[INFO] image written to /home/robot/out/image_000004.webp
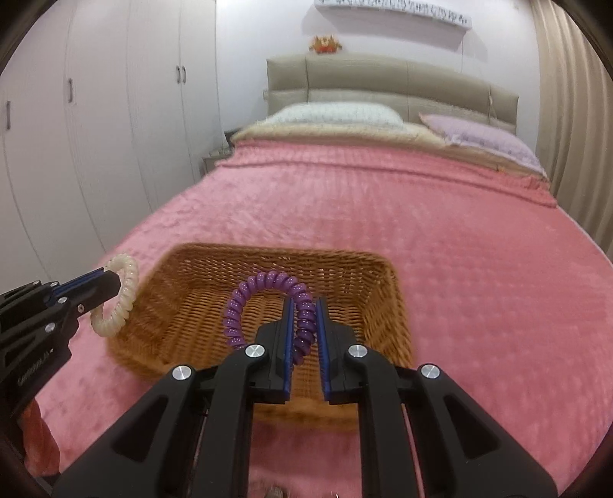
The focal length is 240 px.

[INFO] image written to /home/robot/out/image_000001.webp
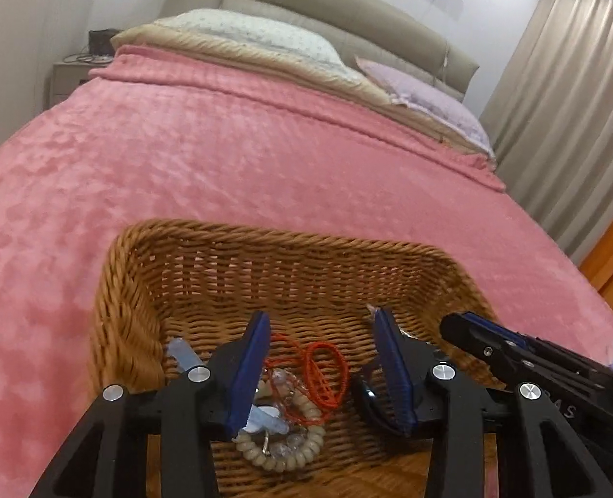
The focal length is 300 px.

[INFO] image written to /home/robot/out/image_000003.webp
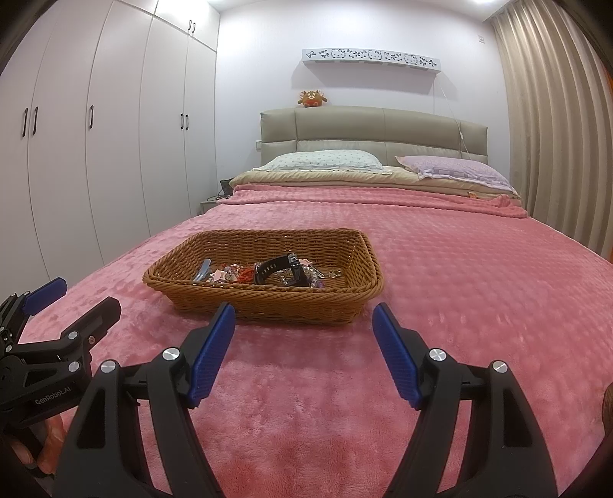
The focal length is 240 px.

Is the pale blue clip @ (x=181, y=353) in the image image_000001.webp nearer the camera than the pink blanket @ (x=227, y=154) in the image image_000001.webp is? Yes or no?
yes
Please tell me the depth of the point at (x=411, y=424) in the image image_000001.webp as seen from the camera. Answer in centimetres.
6.4 cm
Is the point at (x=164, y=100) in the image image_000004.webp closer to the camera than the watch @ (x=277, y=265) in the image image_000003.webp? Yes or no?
no
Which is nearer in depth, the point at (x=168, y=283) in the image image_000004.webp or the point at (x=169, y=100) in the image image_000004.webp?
the point at (x=168, y=283) in the image image_000004.webp
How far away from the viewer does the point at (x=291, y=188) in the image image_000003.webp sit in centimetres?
117.5 cm
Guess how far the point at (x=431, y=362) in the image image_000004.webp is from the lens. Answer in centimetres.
21.1 cm
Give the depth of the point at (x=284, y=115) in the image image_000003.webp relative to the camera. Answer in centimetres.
161.3 cm
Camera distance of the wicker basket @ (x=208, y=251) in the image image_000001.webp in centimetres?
18.4 cm
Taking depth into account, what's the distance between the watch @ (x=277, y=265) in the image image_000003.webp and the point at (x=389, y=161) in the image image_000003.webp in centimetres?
151.5 cm
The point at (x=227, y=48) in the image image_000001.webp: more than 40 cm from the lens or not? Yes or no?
yes
